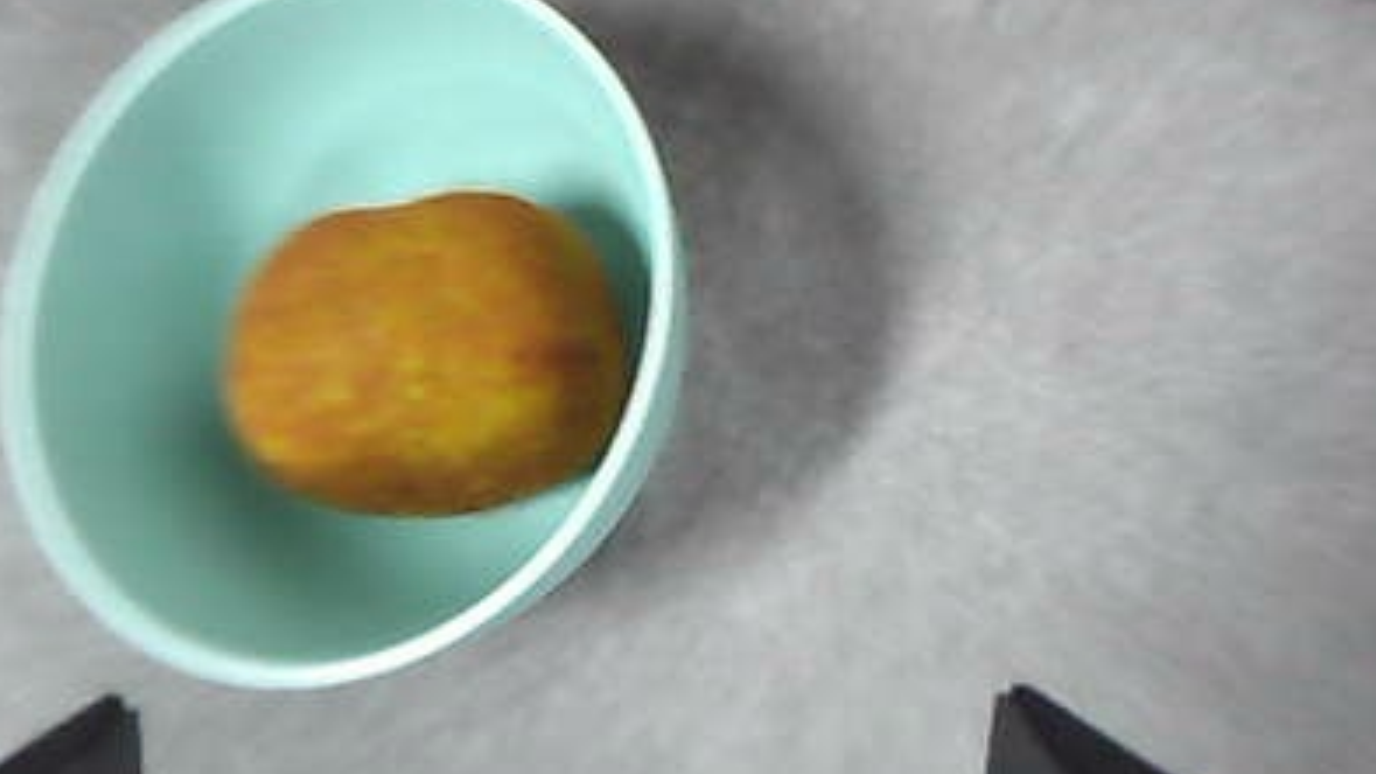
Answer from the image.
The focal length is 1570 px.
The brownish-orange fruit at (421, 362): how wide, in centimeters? 6.8
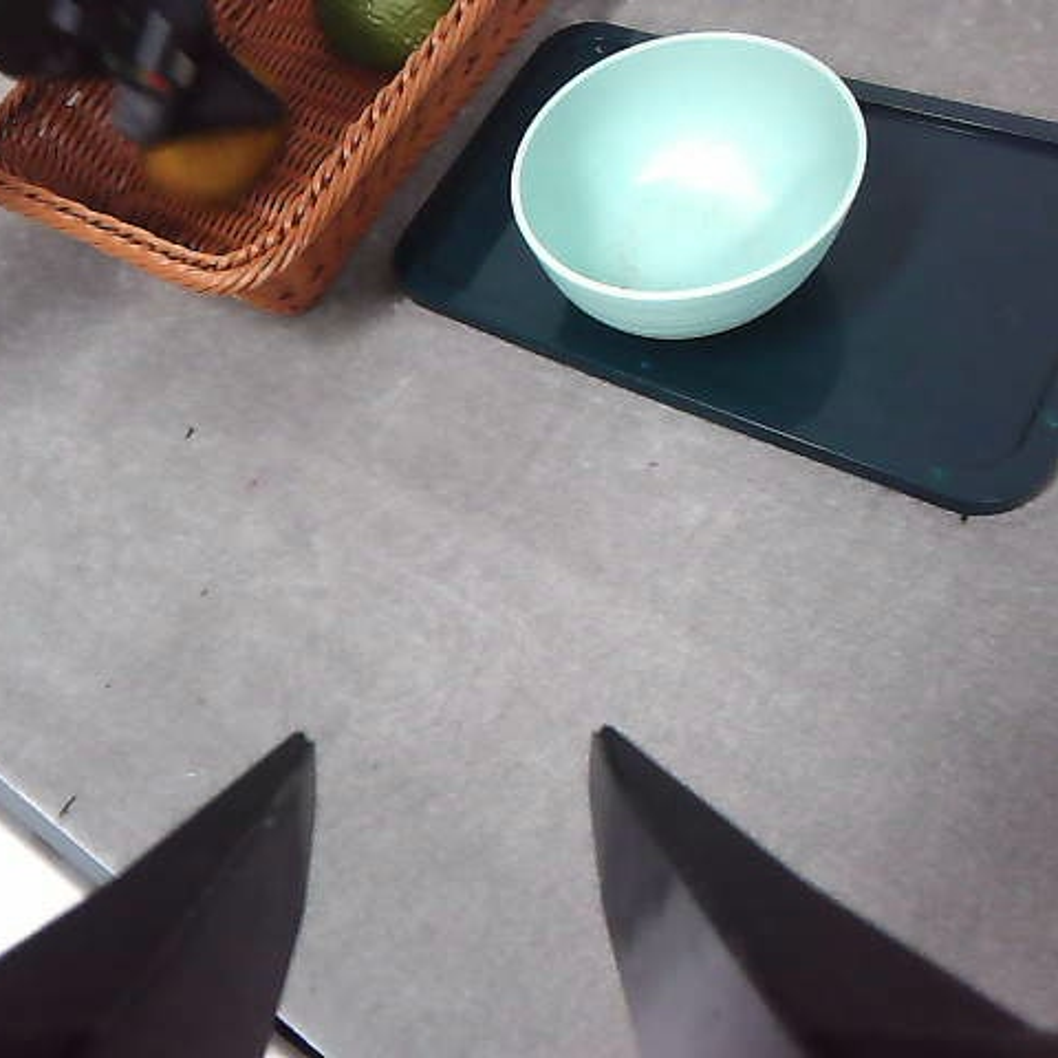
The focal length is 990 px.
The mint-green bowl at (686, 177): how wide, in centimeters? 12.0
